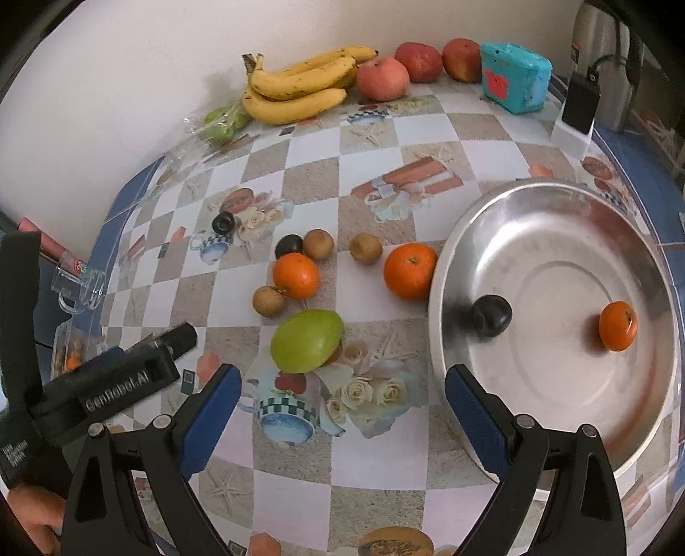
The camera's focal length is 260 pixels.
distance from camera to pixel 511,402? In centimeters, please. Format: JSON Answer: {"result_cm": 13.9}
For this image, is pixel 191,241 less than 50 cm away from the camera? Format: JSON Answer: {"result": true}
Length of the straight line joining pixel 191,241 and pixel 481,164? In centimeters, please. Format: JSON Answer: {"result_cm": 34.6}
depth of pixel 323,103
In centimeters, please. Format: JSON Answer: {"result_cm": 29.2}
